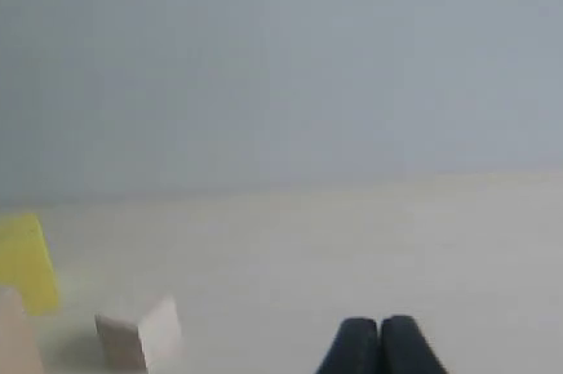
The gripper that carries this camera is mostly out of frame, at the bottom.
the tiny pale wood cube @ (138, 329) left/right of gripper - Left
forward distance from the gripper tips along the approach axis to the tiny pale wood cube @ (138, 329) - 27.6 cm
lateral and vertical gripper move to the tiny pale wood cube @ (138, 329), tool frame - Left: 15.7 cm, then down: 17.0 cm
